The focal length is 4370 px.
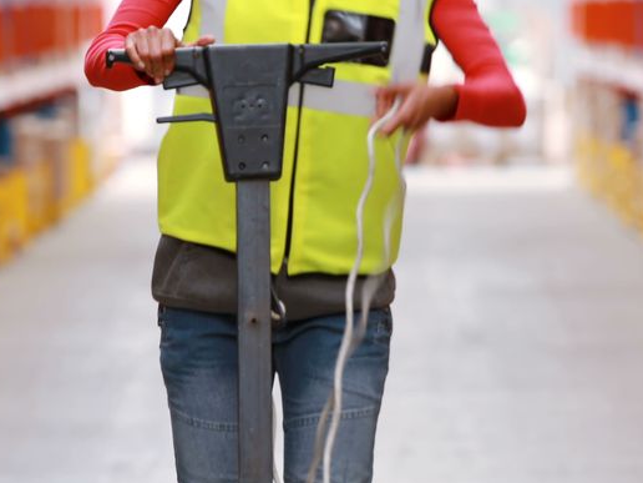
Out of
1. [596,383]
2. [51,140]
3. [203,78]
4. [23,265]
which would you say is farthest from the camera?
[51,140]

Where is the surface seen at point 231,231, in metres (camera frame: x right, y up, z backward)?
(-0.13, 0.01, -6.48)

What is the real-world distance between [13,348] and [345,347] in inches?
532

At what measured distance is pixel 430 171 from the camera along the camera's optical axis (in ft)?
140

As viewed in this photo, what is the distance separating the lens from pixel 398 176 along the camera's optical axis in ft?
21.7

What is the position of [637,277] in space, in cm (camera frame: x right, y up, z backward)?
(179, -20, -2470)

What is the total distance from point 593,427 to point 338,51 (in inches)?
366

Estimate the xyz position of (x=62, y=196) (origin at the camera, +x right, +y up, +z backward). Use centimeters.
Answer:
(-196, 34, -3305)

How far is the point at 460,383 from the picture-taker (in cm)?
1739

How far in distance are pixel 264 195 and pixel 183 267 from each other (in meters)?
0.51

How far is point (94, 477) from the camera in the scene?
13.6 m

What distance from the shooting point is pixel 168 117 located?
6160 millimetres

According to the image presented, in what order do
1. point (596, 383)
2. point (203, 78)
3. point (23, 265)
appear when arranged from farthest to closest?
point (23, 265) > point (596, 383) > point (203, 78)

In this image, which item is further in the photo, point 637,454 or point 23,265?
point 23,265

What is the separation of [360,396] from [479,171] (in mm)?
36358

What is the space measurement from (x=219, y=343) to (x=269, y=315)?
45cm

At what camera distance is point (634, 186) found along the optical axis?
29.2 meters

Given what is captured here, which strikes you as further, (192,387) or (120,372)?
(120,372)

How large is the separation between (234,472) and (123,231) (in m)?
24.7

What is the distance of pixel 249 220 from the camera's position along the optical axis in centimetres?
606

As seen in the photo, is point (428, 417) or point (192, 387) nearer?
point (192, 387)

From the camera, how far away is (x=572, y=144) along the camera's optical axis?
1655 inches

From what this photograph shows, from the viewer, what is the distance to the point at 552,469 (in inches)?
541
